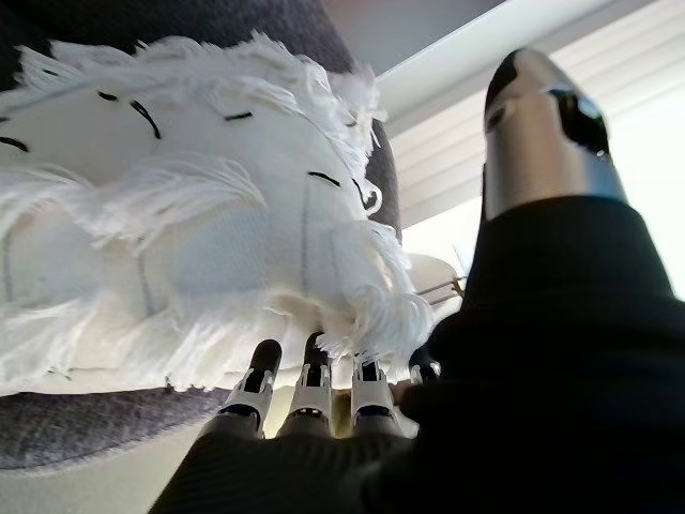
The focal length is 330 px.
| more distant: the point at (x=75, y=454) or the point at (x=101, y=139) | the point at (x=75, y=454) |
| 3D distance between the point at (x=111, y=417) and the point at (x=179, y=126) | 25.6 centimeters |
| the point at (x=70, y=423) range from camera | 26.6 centimeters |
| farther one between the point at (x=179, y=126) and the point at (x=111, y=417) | the point at (x=111, y=417) |
